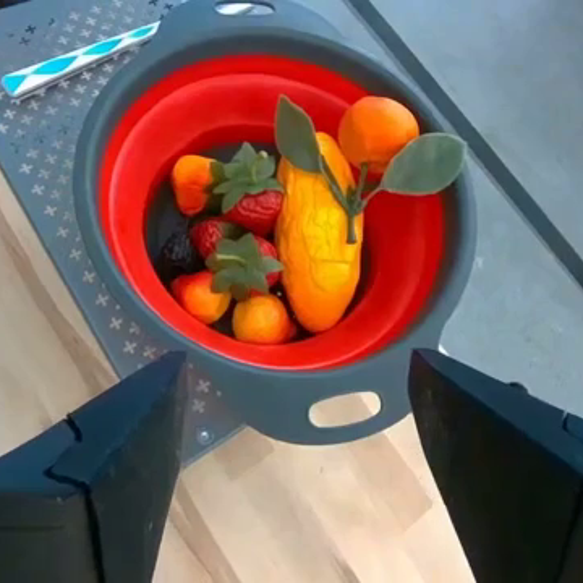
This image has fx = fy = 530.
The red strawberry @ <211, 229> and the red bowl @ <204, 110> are three inches apart.
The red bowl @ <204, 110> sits twelve inches from the camera.
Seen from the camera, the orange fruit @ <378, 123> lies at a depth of eleven inches.
